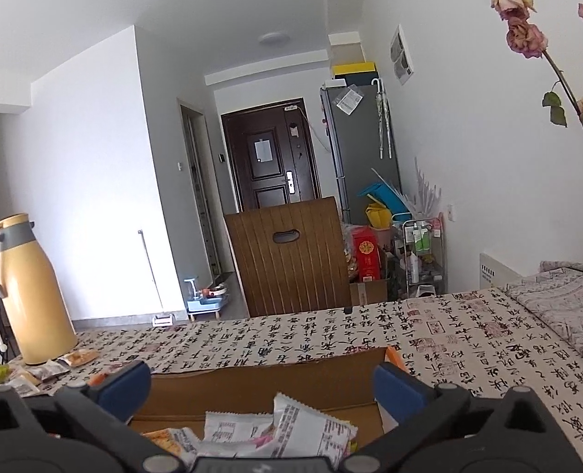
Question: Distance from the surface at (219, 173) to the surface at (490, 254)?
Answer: 3.53 m

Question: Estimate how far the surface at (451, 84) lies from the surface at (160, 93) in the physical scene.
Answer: 2.50 m

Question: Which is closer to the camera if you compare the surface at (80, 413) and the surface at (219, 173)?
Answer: the surface at (80, 413)

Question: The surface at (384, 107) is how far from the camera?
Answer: 2.74 m

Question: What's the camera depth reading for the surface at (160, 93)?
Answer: 2.83 m

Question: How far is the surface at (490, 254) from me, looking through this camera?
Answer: 1.25 m

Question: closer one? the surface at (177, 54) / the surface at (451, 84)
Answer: the surface at (451, 84)

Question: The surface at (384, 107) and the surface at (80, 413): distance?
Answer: 3.04 m

